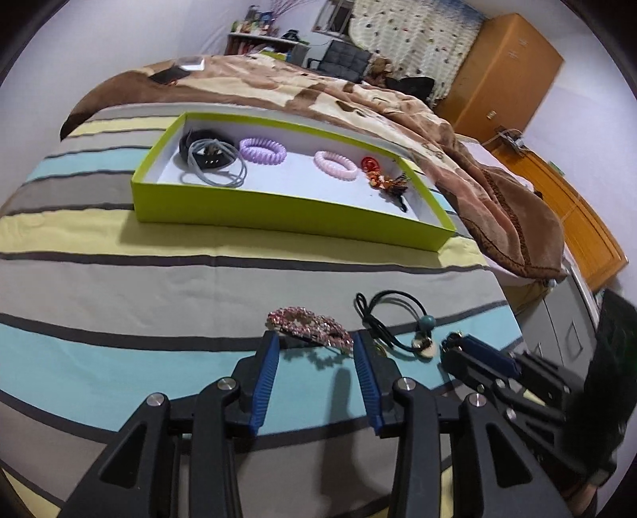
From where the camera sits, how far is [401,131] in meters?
0.835

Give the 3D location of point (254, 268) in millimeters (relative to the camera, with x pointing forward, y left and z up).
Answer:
(149, 38, 3)

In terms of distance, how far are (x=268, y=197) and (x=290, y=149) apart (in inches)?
5.81

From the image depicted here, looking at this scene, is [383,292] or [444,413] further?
[383,292]

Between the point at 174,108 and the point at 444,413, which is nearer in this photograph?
the point at 444,413

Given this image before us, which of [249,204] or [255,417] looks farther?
[249,204]

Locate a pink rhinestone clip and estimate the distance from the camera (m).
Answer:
(311, 327), 0.135 m

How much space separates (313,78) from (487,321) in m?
1.284

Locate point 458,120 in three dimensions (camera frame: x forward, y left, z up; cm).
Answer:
(138.8, -112.0, 119.9)

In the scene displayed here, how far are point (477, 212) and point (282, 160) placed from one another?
582mm

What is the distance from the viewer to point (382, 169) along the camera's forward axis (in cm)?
30.1

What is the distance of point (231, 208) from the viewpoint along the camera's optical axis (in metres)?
0.148

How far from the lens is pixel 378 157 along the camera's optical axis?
0.291 m

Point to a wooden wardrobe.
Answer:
[502, 72]

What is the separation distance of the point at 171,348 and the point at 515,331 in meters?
0.330

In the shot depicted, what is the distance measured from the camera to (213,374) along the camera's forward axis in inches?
4.13

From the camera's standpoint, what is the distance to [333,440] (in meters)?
0.103

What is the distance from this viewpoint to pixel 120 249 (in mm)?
121

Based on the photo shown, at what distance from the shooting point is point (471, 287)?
223 millimetres
